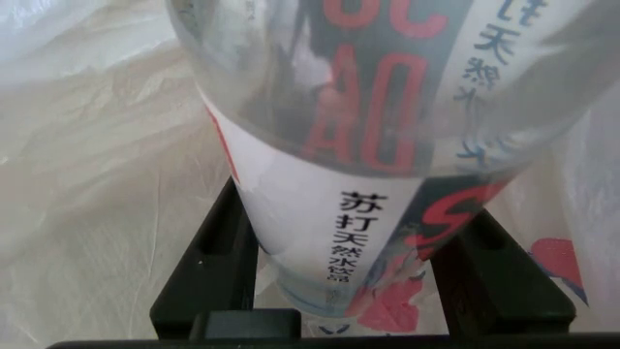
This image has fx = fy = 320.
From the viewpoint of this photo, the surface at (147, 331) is 158 mm away.
